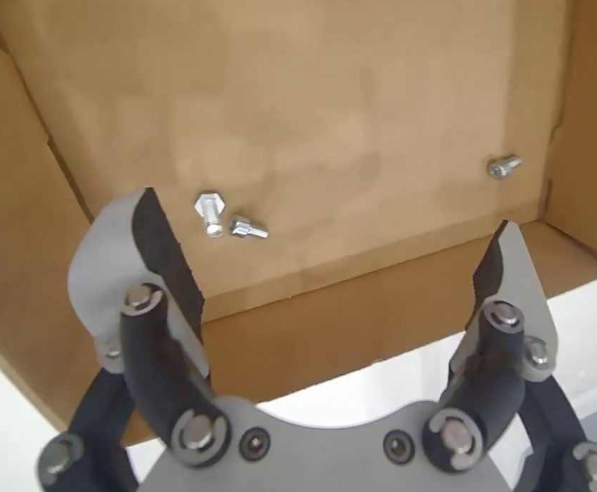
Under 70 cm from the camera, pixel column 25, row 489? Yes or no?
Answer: yes
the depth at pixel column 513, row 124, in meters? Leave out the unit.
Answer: 0.198
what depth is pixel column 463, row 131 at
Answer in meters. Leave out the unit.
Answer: 0.194
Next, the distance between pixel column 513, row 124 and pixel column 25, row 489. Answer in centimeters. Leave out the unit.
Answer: 45.6
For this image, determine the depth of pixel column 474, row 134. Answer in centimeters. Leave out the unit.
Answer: 19.7
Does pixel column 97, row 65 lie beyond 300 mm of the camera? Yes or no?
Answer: no
